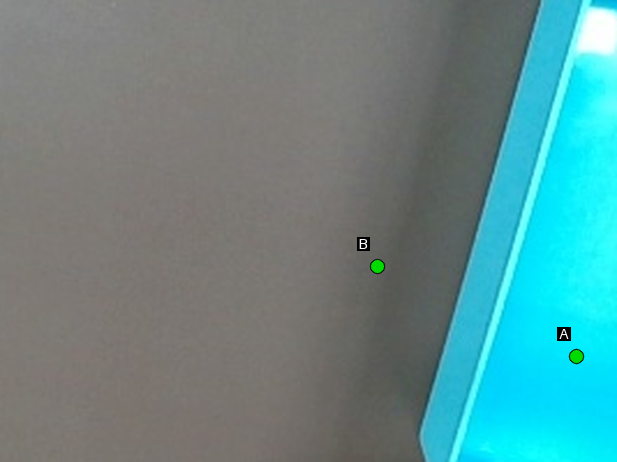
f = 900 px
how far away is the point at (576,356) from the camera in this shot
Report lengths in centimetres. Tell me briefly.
Somewhere near 58.4 cm.
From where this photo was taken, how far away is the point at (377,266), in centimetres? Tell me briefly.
I'd estimate 56.7 cm.
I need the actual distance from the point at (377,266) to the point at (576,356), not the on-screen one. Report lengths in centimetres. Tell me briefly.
Around 14.0 cm.
